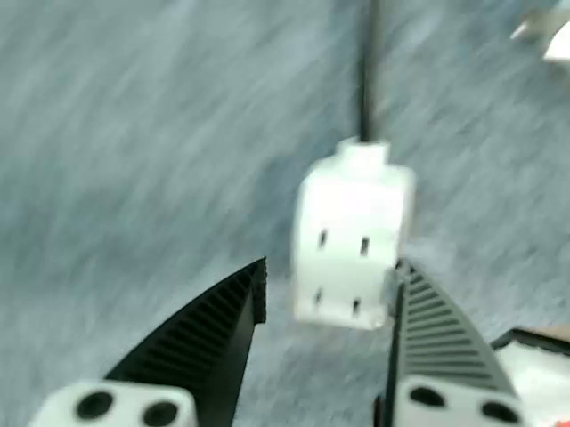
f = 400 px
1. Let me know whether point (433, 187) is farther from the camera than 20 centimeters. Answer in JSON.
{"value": false}
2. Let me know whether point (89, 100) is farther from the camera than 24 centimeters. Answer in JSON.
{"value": false}
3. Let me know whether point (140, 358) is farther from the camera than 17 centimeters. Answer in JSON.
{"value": false}
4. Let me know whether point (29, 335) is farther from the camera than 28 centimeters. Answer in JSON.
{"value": false}
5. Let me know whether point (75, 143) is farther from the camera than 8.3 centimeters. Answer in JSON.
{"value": true}
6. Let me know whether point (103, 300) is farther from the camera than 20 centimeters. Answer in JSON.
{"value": false}
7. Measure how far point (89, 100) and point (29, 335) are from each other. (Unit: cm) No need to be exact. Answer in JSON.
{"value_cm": 10}
